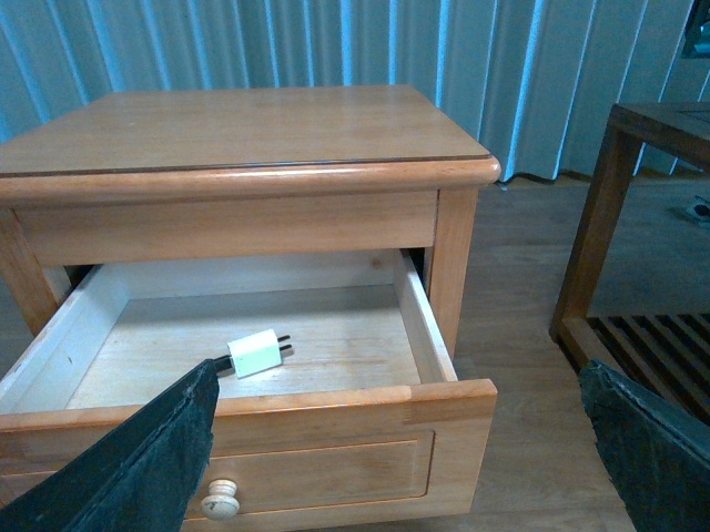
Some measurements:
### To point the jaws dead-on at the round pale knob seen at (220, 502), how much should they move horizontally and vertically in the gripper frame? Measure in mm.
In the gripper frame, pointing the fingers straight at the round pale knob seen at (220, 502) calls for a shift of 98 mm to the left and 206 mm down.

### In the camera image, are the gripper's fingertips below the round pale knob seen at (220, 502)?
No.

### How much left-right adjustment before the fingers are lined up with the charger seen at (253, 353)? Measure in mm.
The horizontal offset in the image from the tool tip to the charger seen at (253, 353) is 110 mm to the left.

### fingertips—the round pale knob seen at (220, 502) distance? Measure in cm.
The round pale knob seen at (220, 502) sits 24.8 cm from the gripper's fingertips.

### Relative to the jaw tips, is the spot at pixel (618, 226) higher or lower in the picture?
The spot at pixel (618, 226) is higher in the picture.

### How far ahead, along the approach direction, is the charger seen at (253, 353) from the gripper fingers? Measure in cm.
In the gripper's forward direction, the gap from the tips to the charger seen at (253, 353) measures 26.1 cm.

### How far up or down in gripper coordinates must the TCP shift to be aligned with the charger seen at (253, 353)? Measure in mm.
For the arm to point straight at the charger seen at (253, 353), its up/down shift in the tool frame is 219 mm down.

